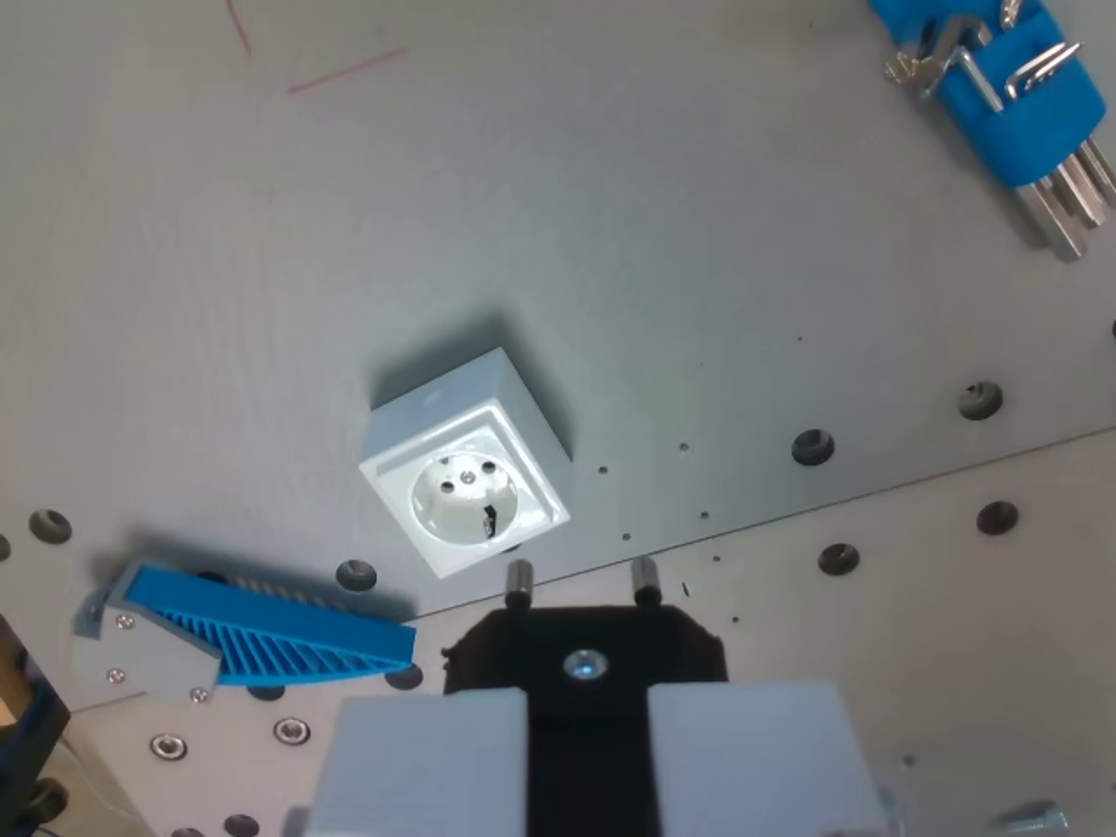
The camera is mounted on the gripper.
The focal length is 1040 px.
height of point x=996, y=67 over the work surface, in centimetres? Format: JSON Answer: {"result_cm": 2.0}
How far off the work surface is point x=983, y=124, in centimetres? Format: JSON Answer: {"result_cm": 1.8}
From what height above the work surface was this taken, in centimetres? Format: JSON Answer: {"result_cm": 38.9}
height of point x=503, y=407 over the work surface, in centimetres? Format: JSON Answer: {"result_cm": 4.3}
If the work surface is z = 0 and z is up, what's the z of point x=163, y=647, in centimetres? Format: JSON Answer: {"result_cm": 3.9}
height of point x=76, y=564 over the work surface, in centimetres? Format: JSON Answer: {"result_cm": 0.0}
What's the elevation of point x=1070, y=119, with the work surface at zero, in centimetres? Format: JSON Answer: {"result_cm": 2.2}
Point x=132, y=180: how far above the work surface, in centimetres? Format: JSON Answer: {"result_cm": 0.0}
